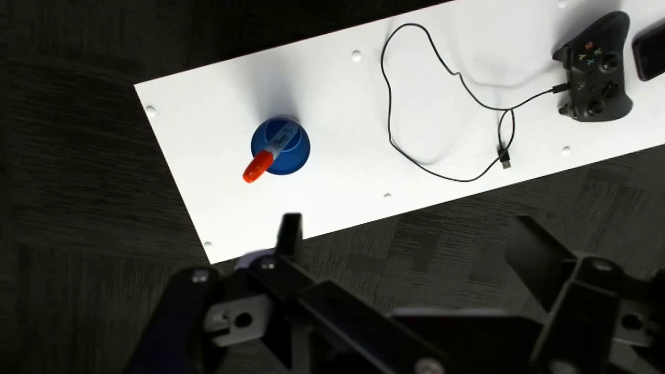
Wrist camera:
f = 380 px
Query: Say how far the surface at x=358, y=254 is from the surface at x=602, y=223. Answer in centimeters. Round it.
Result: 94 cm
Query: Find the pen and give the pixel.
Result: x=271, y=151
